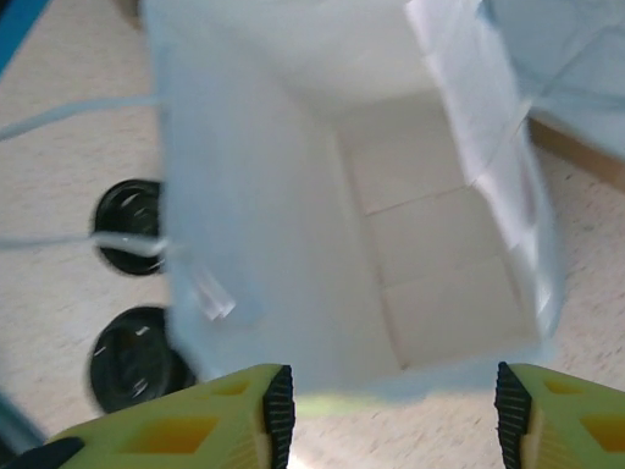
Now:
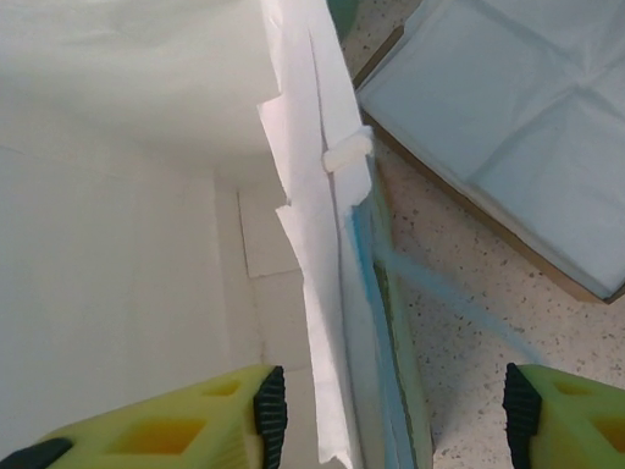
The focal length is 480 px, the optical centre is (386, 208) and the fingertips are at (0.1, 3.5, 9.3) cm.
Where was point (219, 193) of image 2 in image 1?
[338, 146]
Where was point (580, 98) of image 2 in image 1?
[611, 34]
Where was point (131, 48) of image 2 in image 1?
out of view
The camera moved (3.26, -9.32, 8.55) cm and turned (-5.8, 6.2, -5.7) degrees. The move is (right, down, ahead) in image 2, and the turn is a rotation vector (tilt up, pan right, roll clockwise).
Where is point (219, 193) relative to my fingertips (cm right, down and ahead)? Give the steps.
Match in image 1: (338, 146)
Lens distortion: small
With the camera's turn undone = (338, 146) rotated by (5.8, -6.2, 5.7) degrees = (293, 87)
Shift in y = 87 - 193 = -106 px
Pixels from centre = 87 - 208 = -121 px
Depth = (focal length * move down - pixels from centre * move ahead) / shift = (480 * (-9.32) - (-121) * 8.55) / (-106) = (-4473.6 - (-1034.55)) / (-106) = -3439.05 / (-106) = 32.4 cm
Right of the camera = (x - centre x) * depth / focal length = (219 - 386) * 32.4 / 480 = -11.3 cm
Down from the camera = (y - centre y) * depth / focal length = (193 - 208) * 32.4 / 480 = -1.0 cm
Offset = (right, down, depth) - fingertips = (-11.3, -1.0, 32.4) - (0.1, 3.5, 9.3) = (-11.4, -4.5, 23.1) cm
Would closing now pinch that exact spot? no
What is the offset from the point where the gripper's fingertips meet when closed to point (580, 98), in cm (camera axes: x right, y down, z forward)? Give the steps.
Match in image 1: (611, 34)
Lens distortion: small
With the camera's turn undone = (611, 34) rotated by (5.8, -6.2, 5.7) degrees = (576, 7)
Shift in y = 7 - 98 = -91 px
Pixels from centre = 7 - 208 = -201 px
Depth = (focal length * move down - pixels from centre * move ahead) / shift = (480 * (-9.32) - (-201) * 8.55) / (-91) = (-4473.6 - (-1718.55)) / (-91) = -2755.05 / (-91) = 30.3 cm
Right of the camera = (x - centre x) * depth / focal length = (580 - 386) * 30.3 / 480 = 12.2 cm
Down from the camera = (y - centre y) * depth / focal length = (98 - 208) * 30.3 / 480 = -6.9 cm
Offset = (right, down, depth) - fingertips = (12.2, -6.9, 30.3) - (0.1, 3.5, 9.3) = (12.1, -10.4, 21.0) cm
Would closing now pinch that exact spot? no
